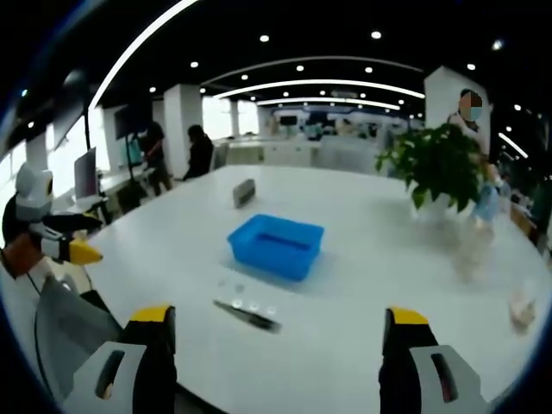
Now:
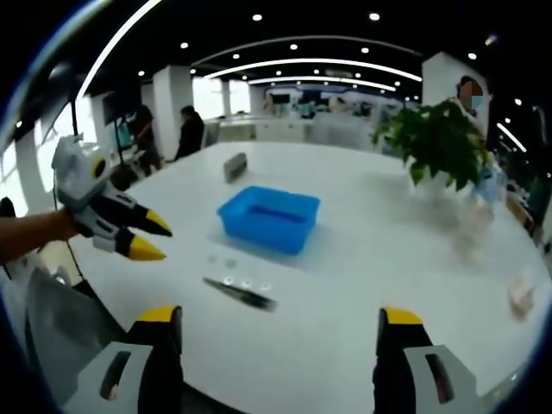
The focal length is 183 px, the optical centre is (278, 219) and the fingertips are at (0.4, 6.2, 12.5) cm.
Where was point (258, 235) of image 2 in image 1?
[265, 263]
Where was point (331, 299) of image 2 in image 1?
[333, 322]
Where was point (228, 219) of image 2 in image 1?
[237, 246]
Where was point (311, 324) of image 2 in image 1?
[314, 345]
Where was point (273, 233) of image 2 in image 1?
[280, 261]
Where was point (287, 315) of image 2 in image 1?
[292, 335]
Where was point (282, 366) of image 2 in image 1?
[285, 382]
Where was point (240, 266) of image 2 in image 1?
[247, 290]
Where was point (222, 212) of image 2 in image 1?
[231, 239]
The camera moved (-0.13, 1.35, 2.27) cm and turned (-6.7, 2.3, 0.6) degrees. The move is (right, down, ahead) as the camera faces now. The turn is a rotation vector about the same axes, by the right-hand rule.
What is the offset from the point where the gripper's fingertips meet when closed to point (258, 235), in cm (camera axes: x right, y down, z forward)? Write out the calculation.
In image 1: (265, 263)
Lens distortion: small
Corrected for the turn = (265, 263) rotated by (6.7, -2.3, -0.6) degrees = (258, 241)
Disparity in y = 241 - 235 = 6 px, too small to triangulate
Depth ≈ 31.8 cm
Right of the camera = (x - centre x) × depth / focal length = (258 - 278) × 31.8 / 183 = -3.5 cm
Down from the camera = (y - centre y) × depth / focal length = (235 - 219) × 31.8 / 183 = 2.8 cm
Offset = (right, down, depth) - fingertips = (-3.5, 2.8, 31.8) - (0.4, 6.2, 12.5) = (-3.9, -3.4, 19.3) cm
Between the fingers? no
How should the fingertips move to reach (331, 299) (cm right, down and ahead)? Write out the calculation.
In image 1: (333, 322)
Lens distortion: too large to triangulate
Depth ≈ 23.5 cm
Right of the camera ≈ 7.5 cm
Down from the camera ≈ 11.4 cm
Offset = (right, down, depth) - fingertips = (7.5, 11.4, 23.5) - (0.4, 6.2, 12.5) = (7.1, 5.2, 11.0) cm
Between the fingers? no
